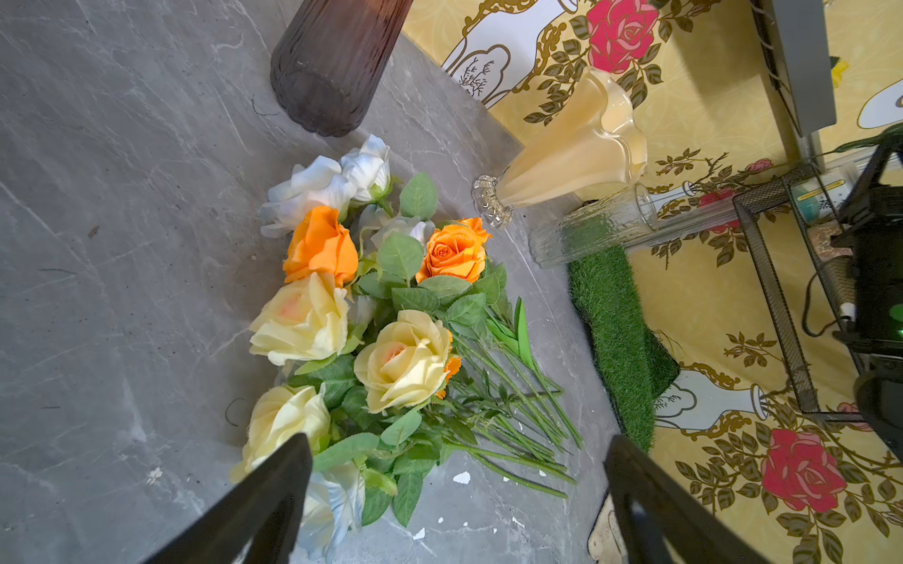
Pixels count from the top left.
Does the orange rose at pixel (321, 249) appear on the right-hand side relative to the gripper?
no
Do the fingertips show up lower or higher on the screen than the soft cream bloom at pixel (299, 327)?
lower
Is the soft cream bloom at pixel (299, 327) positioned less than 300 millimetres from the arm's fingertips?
yes
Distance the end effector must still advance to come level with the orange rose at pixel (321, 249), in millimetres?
173
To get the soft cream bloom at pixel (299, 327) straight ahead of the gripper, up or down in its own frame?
down
